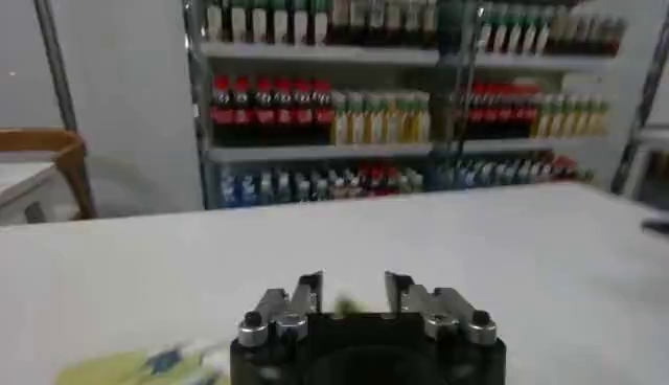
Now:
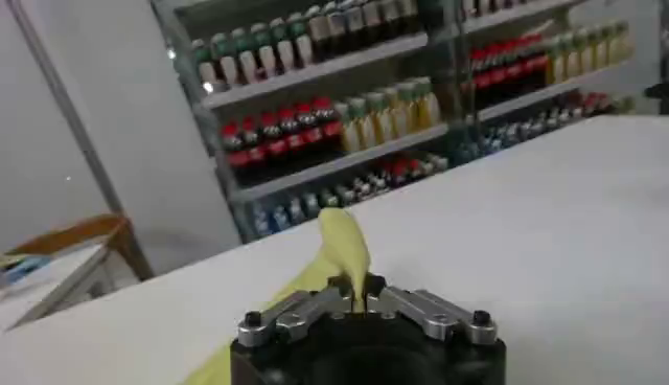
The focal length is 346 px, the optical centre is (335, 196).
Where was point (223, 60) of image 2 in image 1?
[234, 10]
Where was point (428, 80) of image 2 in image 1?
[427, 97]
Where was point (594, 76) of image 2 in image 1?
[569, 142]
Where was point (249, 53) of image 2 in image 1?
[264, 13]
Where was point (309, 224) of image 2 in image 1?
[286, 208]
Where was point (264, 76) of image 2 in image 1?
[272, 41]
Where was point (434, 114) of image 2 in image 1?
[423, 131]
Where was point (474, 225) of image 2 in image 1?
[449, 254]
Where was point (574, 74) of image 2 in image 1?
[554, 134]
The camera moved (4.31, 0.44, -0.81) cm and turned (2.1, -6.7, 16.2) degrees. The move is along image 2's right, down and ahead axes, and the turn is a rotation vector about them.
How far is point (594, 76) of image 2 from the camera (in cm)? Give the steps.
Match in image 1: (569, 142)
Lens distortion: small
Corrected for the turn = (569, 142) rotated by (-2.1, 6.7, -16.2) degrees = (605, 77)
Parallax in x = 605 − 594 = 11 px
Pixels from centre = 605 − 335 = 270 px
Depth = (focal length × move right − pixels from centre × move ahead) ÷ parallax = (346 × 4.31 − 270 × (-0.81)) ÷ 11 = (1491.26 − (-218.7)) ÷ 11 = 1709.96 ÷ 11 = 155.5 cm
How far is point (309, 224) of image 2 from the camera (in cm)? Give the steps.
Match in image 1: (286, 208)
Lens distortion: small
Corrected for the turn = (286, 208) rotated by (-2.1, 6.7, -16.2) degrees = (333, 228)
Parallax in x = 333 − 309 = 24 px
Pixels from centre = 333 − 335 = -2 px
Depth = (focal length × move right − pixels from centre × move ahead) ÷ parallax = (346 × 4.31 − (-2) × (-0.81)) ÷ 24 = (1491.26 − 1.62) ÷ 24 = 1489.64 ÷ 24 = 62.1 cm
